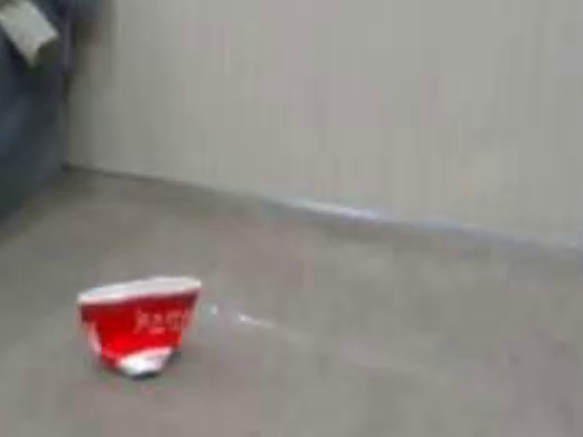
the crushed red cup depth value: 103.2 centimetres
